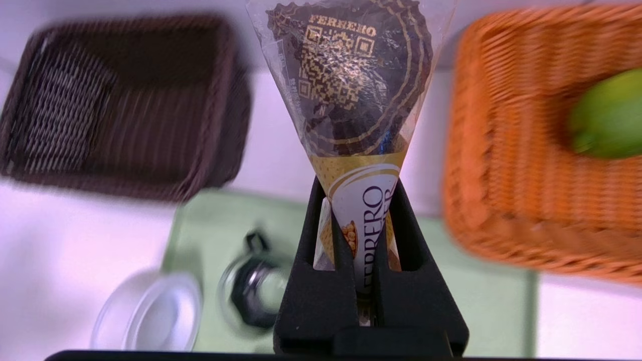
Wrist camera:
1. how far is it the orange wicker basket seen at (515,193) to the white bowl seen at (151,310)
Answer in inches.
14.2 in
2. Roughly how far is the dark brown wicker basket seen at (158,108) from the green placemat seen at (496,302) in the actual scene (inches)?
18.4 in
